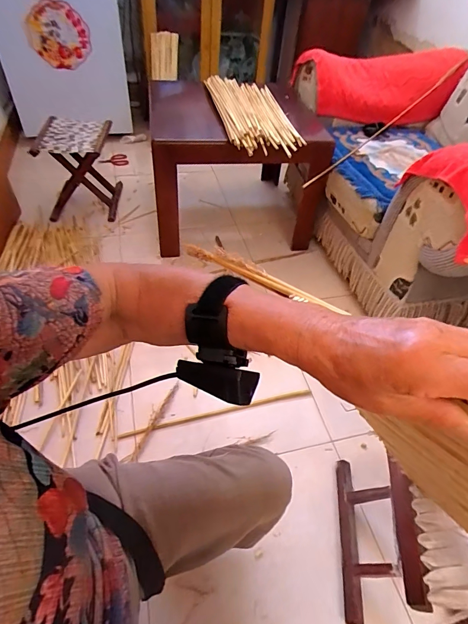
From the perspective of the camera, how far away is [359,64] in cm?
133.9

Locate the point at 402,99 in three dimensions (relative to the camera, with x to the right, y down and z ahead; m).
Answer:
(0.630, -0.794, 1.353)

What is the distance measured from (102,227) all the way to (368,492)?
4.671 ft

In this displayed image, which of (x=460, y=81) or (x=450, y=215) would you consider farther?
(x=460, y=81)

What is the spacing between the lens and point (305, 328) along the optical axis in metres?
0.25

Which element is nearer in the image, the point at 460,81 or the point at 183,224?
the point at 460,81

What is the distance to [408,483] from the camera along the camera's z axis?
1.938 feet

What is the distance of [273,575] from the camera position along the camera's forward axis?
732 mm

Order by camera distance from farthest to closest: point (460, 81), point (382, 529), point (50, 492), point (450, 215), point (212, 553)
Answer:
point (460, 81), point (450, 215), point (382, 529), point (212, 553), point (50, 492)

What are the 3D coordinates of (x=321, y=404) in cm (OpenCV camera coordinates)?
(24.4, 25.7, 100.2)

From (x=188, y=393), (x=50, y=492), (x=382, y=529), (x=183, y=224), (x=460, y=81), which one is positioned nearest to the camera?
(x=50, y=492)

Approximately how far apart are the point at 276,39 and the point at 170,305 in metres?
1.91

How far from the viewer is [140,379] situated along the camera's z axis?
101.1 centimetres

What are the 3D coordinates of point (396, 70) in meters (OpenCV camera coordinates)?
(0.599, -0.895, 1.338)

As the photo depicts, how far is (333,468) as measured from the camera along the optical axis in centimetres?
88.4

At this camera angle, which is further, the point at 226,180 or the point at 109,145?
the point at 109,145

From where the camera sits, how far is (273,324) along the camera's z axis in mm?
258

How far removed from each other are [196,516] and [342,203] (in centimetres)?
100.7

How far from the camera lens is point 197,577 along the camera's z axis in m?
0.72

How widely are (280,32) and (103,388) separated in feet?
5.63

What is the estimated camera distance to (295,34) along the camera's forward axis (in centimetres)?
170.0

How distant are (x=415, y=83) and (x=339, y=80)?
1.016ft

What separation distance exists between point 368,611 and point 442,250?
77.6 cm
